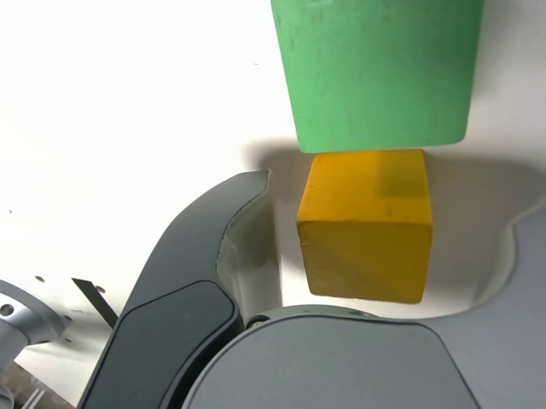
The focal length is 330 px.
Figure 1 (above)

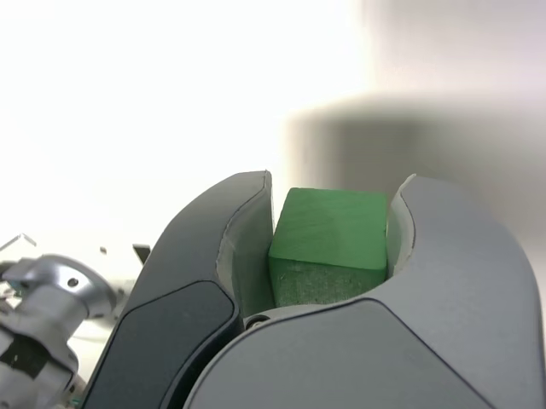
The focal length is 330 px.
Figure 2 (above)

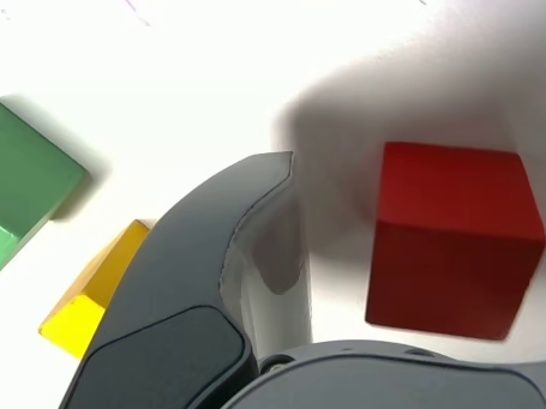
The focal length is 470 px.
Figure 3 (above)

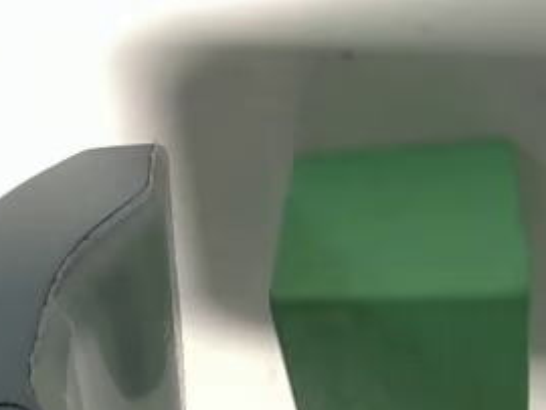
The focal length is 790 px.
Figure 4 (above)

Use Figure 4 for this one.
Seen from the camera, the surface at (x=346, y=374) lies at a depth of 13.8 cm.
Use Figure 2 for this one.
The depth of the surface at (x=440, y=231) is 7.5 cm.
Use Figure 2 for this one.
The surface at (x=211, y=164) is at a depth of 24.3 cm.
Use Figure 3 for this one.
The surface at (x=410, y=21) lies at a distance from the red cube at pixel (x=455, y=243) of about 5.9 cm.
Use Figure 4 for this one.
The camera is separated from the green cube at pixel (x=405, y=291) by 12.6 cm.
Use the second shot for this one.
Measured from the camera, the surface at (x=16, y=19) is 21.1 cm away.
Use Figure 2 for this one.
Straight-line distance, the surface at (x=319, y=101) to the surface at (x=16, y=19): 19.9 cm.
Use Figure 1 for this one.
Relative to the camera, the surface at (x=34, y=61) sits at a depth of 14.1 cm.
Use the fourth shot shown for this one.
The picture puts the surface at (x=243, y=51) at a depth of 14.6 cm.
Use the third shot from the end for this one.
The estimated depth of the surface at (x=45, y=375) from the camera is 32.5 cm.
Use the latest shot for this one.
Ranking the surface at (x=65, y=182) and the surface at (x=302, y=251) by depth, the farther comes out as the surface at (x=302, y=251).
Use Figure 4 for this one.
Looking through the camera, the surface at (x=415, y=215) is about 13.9 cm away.
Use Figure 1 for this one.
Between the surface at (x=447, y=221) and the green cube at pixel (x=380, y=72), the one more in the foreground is the green cube at pixel (x=380, y=72).
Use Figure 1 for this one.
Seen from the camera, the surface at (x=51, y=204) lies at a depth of 20.8 cm.
